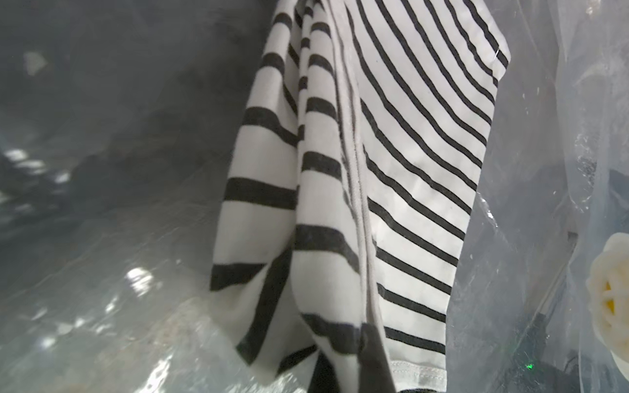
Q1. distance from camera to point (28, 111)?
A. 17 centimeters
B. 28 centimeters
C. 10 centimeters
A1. C

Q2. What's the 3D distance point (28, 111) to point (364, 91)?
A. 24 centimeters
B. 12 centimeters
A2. B

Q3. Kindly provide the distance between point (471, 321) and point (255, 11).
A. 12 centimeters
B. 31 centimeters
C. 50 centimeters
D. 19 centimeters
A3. B

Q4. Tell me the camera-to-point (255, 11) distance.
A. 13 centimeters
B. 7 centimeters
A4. A

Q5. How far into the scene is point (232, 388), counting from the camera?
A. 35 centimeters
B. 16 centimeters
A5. B

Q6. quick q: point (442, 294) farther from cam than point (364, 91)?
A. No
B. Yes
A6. B

